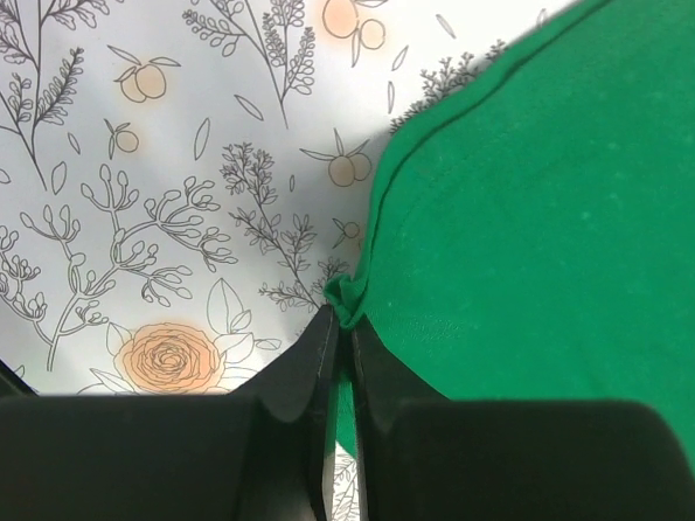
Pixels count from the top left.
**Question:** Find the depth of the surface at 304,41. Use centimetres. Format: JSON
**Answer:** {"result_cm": 13.9}

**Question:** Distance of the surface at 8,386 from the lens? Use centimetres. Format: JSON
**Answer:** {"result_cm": 18.0}

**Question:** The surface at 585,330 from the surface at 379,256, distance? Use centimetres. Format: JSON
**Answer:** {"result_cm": 9.2}

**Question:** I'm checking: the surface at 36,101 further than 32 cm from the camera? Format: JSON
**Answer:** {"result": false}

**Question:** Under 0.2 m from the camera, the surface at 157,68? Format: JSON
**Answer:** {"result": true}

